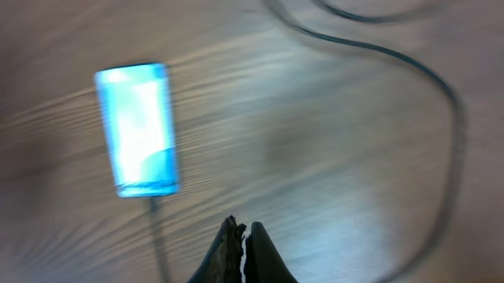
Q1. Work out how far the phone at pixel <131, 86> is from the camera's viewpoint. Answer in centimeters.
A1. ~29.8 centimeters

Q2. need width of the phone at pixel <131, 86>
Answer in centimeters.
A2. ~8.8 centimeters

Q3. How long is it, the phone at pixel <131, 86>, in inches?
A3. ~6.3 inches

